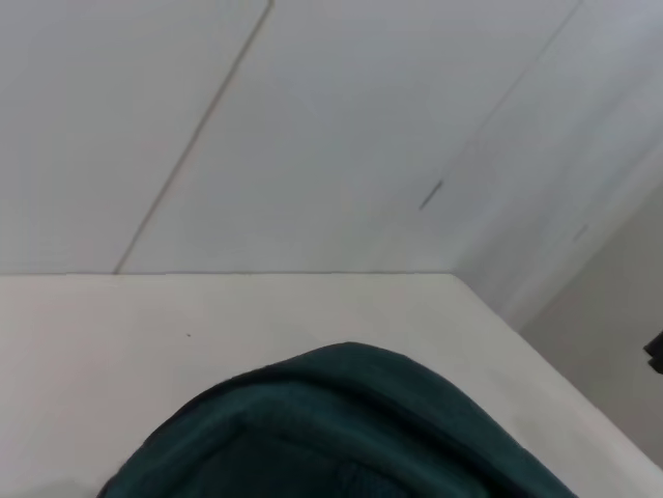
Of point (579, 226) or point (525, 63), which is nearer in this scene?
point (525, 63)

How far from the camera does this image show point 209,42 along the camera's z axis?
38.6 centimetres

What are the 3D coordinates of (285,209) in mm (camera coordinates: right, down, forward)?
(-35, -39, 567)

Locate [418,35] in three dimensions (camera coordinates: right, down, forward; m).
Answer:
(0.075, -0.174, 0.512)

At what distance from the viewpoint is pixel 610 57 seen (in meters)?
0.800

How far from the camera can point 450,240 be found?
892mm

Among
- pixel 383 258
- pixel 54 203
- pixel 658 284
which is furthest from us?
pixel 658 284

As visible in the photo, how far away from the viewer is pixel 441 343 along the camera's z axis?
77.4 centimetres

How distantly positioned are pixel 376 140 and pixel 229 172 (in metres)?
0.161

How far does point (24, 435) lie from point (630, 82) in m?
0.896

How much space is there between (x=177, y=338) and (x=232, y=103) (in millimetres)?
177

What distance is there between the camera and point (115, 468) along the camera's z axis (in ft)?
1.151

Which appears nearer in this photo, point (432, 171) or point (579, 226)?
point (432, 171)

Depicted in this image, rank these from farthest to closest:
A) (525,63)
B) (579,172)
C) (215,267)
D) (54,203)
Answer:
(579,172) > (525,63) > (215,267) > (54,203)

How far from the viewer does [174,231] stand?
1.621 ft

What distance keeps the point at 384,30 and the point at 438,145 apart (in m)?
0.209

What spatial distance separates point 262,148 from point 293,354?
0.182 metres

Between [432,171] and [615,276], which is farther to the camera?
[615,276]

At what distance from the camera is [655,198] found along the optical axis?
159.7cm

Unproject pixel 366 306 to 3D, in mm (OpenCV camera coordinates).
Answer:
(48, 63, 724)

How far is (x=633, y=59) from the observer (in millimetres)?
858

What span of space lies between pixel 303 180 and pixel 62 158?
0.723ft

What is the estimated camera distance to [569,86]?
2.550ft
